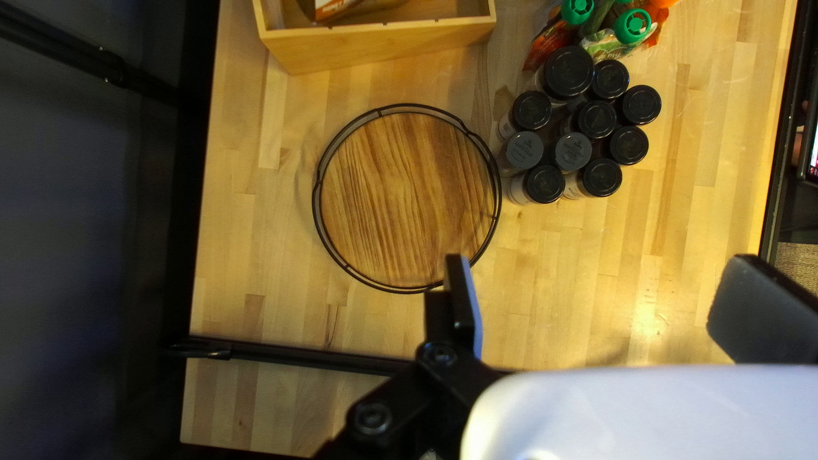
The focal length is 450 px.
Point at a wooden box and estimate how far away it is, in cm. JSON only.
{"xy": [427, 26], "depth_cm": 51.4}
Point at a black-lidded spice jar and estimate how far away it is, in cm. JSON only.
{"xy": [535, 187], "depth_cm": 50.0}
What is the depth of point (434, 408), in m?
0.100
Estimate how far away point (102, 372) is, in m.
0.656
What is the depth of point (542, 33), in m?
0.524
